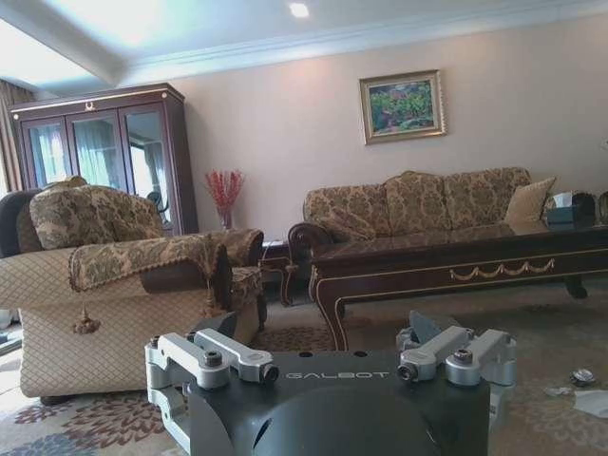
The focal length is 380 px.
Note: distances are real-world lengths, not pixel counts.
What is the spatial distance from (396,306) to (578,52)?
123.47 inches

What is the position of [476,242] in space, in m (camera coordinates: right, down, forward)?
(0.745, 0.039, 1.633)

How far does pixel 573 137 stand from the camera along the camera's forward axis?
3.592 metres

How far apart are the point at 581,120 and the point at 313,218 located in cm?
277.2

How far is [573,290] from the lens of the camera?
233.5 centimetres

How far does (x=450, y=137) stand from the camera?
3676 mm

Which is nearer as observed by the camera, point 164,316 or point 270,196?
point 164,316

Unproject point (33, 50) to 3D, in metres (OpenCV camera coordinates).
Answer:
(-2.204, -1.481, 2.999)

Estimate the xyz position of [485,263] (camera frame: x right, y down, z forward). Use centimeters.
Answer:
(80.1, 13.3, 166.1)

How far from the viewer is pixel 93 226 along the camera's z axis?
1.702 meters

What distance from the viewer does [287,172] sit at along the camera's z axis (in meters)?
3.797

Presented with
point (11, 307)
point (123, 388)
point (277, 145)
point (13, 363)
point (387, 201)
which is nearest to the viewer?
point (11, 307)

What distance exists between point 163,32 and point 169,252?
2866mm

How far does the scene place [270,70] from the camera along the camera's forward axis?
3.775 metres

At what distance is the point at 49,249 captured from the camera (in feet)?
5.138

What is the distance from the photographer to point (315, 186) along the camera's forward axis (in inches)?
149.02

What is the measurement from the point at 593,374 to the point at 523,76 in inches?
126.95

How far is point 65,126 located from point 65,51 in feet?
2.209

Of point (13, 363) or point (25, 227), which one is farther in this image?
point (13, 363)

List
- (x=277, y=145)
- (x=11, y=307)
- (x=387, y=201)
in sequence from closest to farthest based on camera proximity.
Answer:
(x=11, y=307) < (x=387, y=201) < (x=277, y=145)

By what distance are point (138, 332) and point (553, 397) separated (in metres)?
1.567

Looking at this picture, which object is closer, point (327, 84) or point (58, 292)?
point (58, 292)

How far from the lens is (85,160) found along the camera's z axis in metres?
3.544
